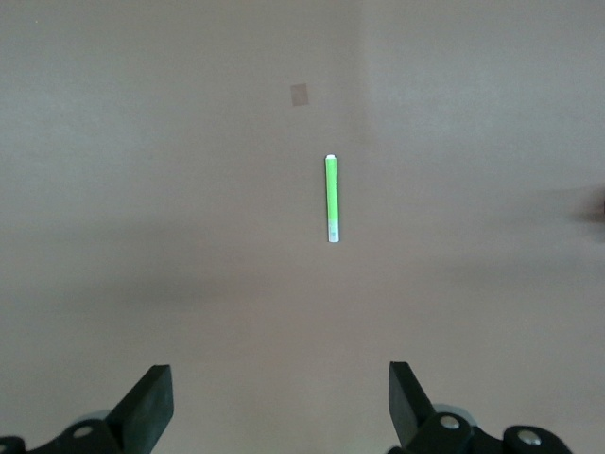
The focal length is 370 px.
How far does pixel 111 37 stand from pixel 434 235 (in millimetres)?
556

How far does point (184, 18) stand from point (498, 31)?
0.447 meters

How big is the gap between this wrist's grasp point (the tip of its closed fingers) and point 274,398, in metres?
0.517

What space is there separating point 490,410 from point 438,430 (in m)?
0.673

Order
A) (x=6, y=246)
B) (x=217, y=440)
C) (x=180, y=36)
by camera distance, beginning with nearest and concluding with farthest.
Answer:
(x=180, y=36)
(x=6, y=246)
(x=217, y=440)

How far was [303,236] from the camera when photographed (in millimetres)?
573

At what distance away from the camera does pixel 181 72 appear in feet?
1.704

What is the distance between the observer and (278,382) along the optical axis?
2.038ft

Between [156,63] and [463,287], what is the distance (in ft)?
1.904

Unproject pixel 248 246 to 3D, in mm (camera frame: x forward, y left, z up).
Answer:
(573, 89, -24)

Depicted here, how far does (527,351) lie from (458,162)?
0.353m

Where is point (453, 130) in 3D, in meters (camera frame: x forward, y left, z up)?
(0.549, -0.223, 0.151)

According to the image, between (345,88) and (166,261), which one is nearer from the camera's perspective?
(345,88)

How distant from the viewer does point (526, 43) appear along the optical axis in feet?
1.732

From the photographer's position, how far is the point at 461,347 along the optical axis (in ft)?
2.035

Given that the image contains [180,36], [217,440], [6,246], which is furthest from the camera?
[217,440]

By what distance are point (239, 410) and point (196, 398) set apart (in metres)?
0.077

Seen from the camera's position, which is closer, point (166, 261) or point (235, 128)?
point (235, 128)

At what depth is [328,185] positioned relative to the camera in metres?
0.553

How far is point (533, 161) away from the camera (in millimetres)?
562

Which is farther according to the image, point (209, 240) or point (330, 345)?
point (330, 345)

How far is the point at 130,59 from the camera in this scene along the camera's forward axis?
1.685 feet

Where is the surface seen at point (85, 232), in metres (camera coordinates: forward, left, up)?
(0.559, 0.338, -0.002)

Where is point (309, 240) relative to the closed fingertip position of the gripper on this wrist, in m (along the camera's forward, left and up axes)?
(0.410, -0.017, 0.047)

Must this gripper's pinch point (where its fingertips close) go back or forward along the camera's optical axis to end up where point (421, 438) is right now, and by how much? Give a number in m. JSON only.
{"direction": "back", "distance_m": 0.066}

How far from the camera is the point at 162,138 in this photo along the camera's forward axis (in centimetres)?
53.6

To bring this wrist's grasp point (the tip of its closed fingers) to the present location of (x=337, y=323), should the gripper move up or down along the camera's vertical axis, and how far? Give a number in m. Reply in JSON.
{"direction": "down", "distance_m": 0.091}
